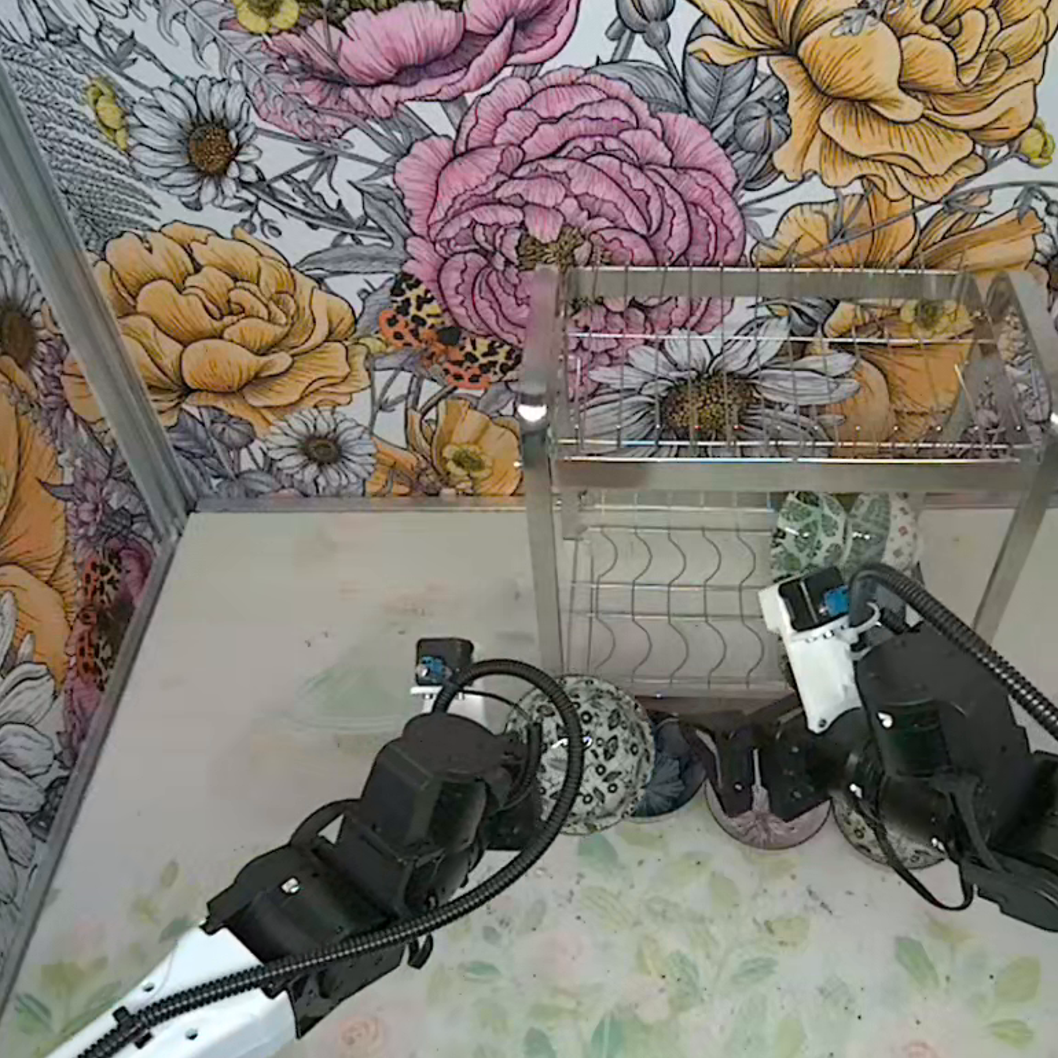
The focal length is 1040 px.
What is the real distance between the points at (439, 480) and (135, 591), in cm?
36.4
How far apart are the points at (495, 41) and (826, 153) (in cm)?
30.8
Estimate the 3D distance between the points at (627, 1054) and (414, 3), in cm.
86.9
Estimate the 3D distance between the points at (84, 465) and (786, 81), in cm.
77.7
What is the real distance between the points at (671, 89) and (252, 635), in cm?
67.3
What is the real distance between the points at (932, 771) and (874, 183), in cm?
65.2
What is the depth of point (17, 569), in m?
0.947
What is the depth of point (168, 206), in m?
0.974
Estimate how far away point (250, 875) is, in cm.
54.3
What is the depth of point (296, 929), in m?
0.524
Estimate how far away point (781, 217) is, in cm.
100.1
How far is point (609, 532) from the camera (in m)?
1.149
